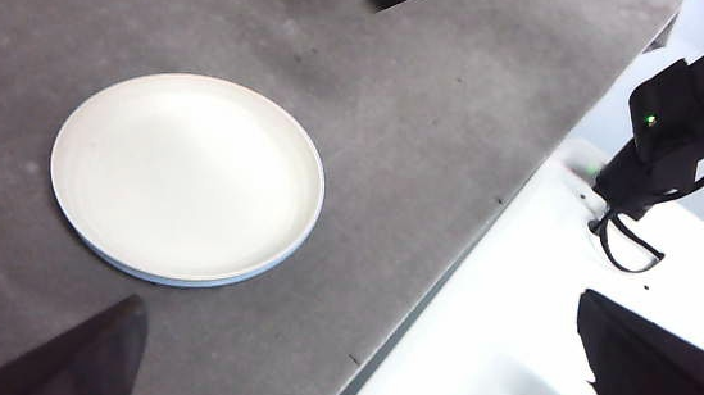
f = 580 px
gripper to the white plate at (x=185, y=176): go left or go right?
Left, judging by the image.
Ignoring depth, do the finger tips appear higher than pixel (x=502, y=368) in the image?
Yes.
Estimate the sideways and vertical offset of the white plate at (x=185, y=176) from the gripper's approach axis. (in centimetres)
Move the gripper 15.1 cm left and 10.5 cm down.
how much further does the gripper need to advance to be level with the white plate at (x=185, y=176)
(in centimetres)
Around 34.8 cm to go.
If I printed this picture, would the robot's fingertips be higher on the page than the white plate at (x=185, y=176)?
No.
